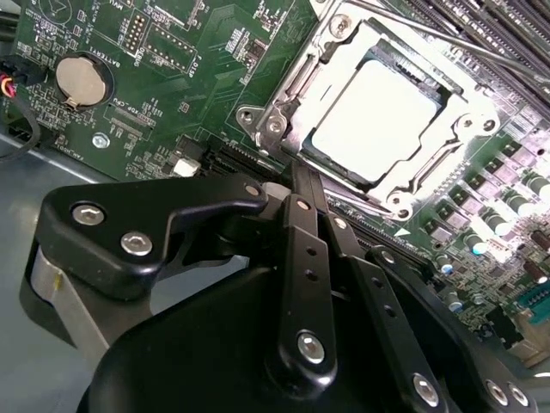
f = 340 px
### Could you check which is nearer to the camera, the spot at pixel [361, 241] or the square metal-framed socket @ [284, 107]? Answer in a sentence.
Depth-wise, of the spot at pixel [361, 241] and the square metal-framed socket @ [284, 107], the nearer is the square metal-framed socket @ [284, 107].

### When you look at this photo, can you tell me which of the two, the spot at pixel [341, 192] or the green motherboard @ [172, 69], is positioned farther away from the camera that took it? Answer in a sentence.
From the camera's viewpoint, the farther of the spot at pixel [341, 192] and the green motherboard @ [172, 69] is the spot at pixel [341, 192].

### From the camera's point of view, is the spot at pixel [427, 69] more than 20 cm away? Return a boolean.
False

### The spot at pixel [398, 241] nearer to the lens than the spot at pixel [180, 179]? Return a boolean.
False

